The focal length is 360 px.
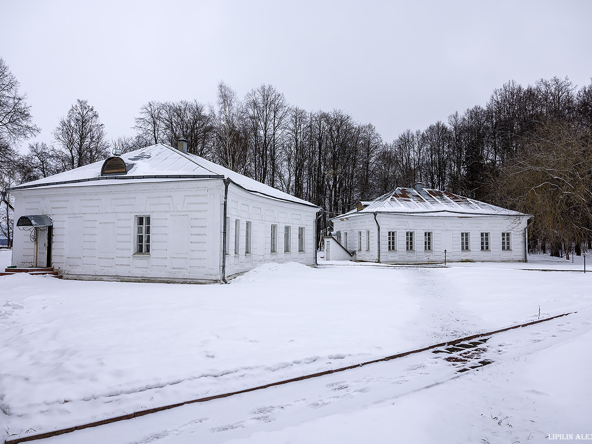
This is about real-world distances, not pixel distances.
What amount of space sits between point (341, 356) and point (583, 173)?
849 inches

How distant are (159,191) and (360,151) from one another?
90.1 feet

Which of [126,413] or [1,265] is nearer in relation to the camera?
[126,413]

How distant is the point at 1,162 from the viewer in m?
18.4

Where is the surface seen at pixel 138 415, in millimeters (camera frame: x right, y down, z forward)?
(-1578, 1938, 3615)

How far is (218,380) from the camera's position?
4.41 metres

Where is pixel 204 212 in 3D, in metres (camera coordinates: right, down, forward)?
(-3.15, -0.32, 12.44)

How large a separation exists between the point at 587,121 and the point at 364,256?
18.7m

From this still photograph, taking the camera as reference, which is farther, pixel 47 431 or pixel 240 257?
pixel 240 257

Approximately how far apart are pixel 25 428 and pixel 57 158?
3129 cm

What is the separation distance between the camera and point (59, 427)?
3371 mm

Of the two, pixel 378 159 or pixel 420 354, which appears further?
pixel 378 159

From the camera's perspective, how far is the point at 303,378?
455 centimetres

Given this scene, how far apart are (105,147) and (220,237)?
23457 mm

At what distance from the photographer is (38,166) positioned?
93.2 ft

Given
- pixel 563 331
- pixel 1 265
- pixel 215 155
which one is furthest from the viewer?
pixel 215 155

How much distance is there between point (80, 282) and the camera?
41.9ft

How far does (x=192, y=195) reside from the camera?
41.3 ft

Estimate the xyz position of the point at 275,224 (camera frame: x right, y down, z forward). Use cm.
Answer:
(-101, 13, 1748)

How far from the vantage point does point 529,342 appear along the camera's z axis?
5.98 meters

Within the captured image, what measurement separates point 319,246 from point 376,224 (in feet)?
39.2

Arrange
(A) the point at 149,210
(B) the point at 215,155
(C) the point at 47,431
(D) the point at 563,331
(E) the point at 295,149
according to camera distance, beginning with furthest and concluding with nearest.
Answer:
1. (E) the point at 295,149
2. (B) the point at 215,155
3. (A) the point at 149,210
4. (D) the point at 563,331
5. (C) the point at 47,431

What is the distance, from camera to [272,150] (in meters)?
33.6
